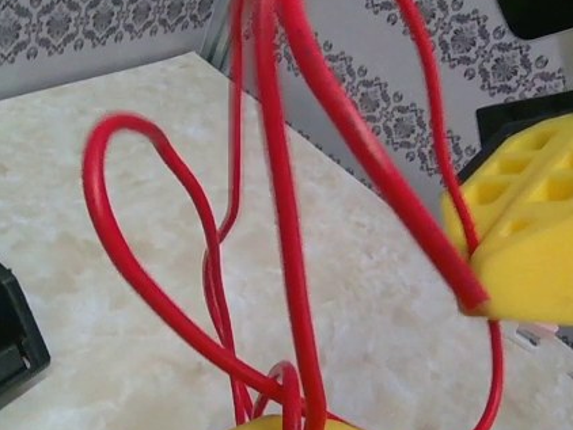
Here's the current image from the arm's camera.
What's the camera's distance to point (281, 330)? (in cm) 48.7cm
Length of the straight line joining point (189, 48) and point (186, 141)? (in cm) 21.4cm
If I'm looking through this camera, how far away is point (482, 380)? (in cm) 54.7cm
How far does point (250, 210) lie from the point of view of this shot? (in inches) 23.1in
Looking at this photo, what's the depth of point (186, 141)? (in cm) 63.0cm
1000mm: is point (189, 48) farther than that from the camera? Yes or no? no
